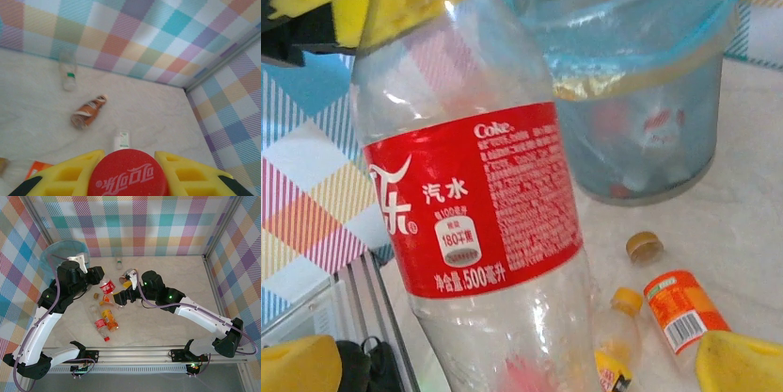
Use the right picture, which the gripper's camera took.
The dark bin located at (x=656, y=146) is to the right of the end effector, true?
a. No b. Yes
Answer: b
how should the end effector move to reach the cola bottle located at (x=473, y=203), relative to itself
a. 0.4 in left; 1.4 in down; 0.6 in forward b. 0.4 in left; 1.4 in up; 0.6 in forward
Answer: b
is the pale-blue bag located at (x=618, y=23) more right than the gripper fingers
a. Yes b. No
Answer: a
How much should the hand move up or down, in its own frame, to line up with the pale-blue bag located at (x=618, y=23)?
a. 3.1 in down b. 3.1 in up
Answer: b
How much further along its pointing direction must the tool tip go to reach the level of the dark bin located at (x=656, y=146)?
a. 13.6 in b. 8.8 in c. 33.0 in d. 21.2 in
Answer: a
